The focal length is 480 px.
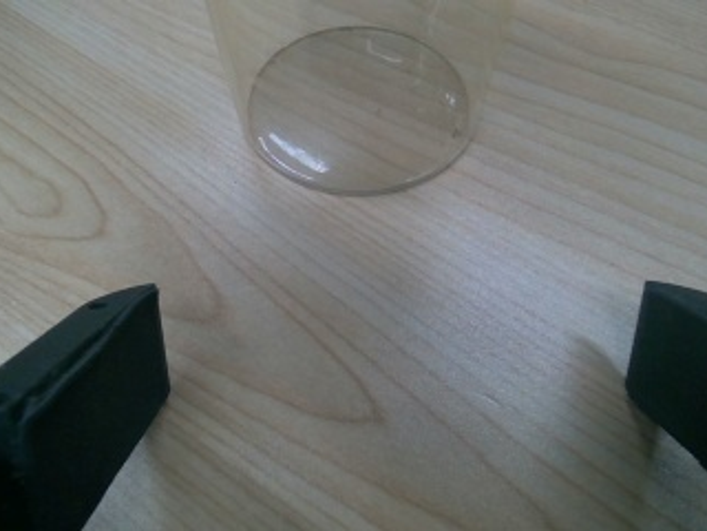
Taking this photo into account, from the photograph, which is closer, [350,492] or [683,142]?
[350,492]

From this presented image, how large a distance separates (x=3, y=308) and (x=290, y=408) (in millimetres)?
68

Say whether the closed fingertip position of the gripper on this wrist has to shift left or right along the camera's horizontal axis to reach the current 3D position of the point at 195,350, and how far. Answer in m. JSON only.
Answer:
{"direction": "left", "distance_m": 0.041}

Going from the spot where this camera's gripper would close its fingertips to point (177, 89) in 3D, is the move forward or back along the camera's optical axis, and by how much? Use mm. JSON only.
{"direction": "forward", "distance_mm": 22}

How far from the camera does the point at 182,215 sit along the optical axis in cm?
11.6

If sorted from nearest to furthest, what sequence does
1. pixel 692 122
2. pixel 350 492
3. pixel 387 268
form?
pixel 350 492 → pixel 387 268 → pixel 692 122

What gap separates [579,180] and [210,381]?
0.100 m

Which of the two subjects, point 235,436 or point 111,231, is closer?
point 235,436

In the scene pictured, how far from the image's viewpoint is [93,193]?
11.8 centimetres

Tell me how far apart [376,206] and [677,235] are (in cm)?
7.2

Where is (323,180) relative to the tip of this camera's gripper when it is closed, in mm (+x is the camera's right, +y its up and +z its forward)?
(-15, 27, 4)

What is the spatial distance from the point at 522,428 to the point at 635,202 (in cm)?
6.4

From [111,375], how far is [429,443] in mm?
58

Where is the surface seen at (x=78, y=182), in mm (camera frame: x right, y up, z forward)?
(-69, 21, 120)

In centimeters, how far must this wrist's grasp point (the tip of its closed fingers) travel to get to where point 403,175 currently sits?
2.9

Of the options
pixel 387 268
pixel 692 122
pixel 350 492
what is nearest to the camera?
pixel 350 492

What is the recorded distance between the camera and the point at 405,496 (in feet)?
0.291

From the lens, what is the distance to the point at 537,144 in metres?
0.126

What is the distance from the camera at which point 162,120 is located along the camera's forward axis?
0.424ft

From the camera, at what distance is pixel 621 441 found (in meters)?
0.093

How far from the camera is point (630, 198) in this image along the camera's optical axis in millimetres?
118

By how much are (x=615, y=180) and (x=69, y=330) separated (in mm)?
122

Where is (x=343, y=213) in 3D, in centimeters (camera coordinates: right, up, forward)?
(-0.2, 1.2, 11.6)

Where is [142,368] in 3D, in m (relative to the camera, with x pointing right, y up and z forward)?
(-0.033, -0.016, 0.074)

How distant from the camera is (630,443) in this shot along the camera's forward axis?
93 millimetres

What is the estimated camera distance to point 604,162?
0.123 m

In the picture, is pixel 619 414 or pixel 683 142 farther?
pixel 683 142
